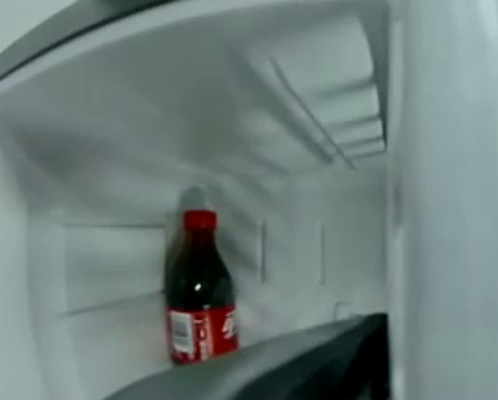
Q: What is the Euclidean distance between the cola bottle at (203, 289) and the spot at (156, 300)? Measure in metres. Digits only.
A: 0.05
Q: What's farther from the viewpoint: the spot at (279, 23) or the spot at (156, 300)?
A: spot at (156, 300)
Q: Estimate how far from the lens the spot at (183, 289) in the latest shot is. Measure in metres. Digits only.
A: 0.28
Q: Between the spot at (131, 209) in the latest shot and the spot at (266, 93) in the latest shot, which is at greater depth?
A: spot at (131, 209) in the latest shot
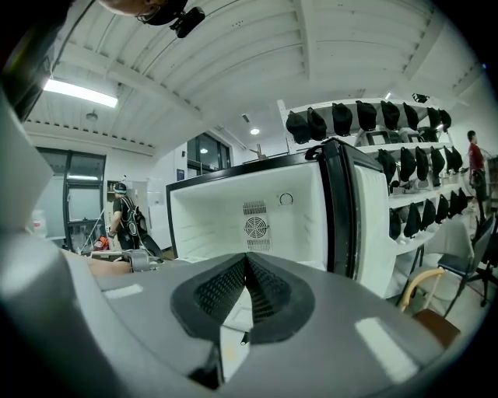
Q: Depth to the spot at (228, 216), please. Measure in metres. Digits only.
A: 0.52
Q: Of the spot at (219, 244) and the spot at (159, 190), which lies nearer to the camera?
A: spot at (219, 244)
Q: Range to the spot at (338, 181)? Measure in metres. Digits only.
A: 0.16
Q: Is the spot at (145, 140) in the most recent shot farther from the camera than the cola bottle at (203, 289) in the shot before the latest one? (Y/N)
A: Y.
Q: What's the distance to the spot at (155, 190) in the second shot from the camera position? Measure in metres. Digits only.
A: 2.75
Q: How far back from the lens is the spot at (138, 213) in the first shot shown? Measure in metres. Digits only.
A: 0.28
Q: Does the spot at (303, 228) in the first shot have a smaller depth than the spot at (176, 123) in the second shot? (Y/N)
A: Y.
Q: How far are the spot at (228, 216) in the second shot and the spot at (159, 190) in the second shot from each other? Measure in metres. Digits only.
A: 3.39
